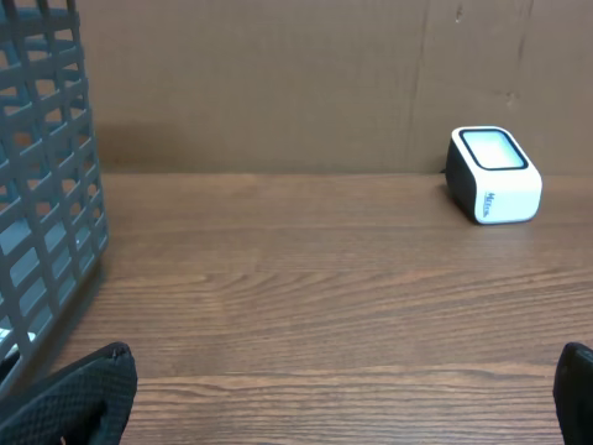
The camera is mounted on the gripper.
[request] When you look at this picture and think about how far things are from the camera, which would you say is nearer, the surface at (323, 299) or the surface at (555, 194)? Return JSON.
[reply] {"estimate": "surface at (323, 299)"}
[request] Estimate the depth separation of the surface at (289, 93) relative to the surface at (439, 244). (Unit: centimetres) Return JSON.
[reply] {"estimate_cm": 13.2}
[request] How far is the surface at (482, 230) from where the picture was taken (centimetres)? Return JSON.
[reply] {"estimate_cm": 46.9}
[request] If you stretched a string from the surface at (536, 343) straight to the surface at (273, 347), how long would it be (centimetres)? Return JSON.
[reply] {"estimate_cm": 21.8}
[request] How far does the surface at (273, 347) lie from the point of view of this shot (centimetres)? Return JSON.
[reply] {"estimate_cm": 32.3}
[request] the camera and the surface at (536, 343) less than 80 centimeters apart? Return JSON.
[reply] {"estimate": true}
